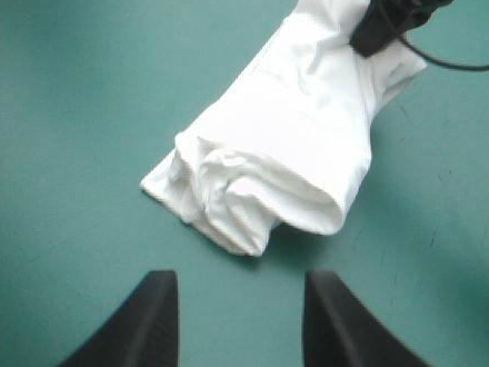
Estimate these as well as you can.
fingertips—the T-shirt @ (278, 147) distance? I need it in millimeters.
About 320 mm.
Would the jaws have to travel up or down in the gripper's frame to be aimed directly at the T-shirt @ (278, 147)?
Down.
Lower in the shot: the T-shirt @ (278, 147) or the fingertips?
The fingertips.
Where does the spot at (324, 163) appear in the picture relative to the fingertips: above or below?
Above.
